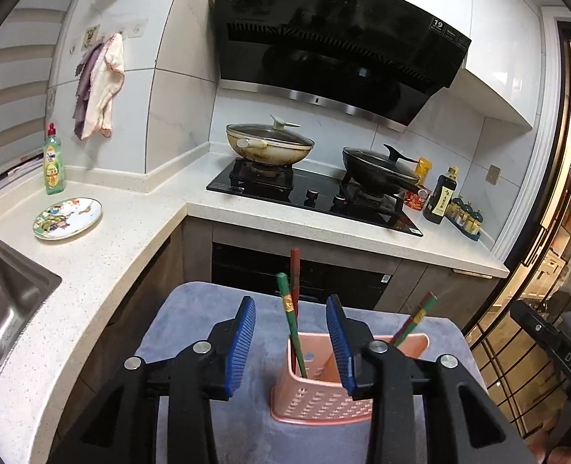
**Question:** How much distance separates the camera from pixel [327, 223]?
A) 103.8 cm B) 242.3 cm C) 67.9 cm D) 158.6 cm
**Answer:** C

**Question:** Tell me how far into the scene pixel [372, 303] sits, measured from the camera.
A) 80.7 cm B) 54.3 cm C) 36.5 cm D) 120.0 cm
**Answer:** A

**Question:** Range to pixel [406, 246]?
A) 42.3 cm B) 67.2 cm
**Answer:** B

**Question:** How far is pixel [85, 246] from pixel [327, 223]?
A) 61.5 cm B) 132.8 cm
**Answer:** A

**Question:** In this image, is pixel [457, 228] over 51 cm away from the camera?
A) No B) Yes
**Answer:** B

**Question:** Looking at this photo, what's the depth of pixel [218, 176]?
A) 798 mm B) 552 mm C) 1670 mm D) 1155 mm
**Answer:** A

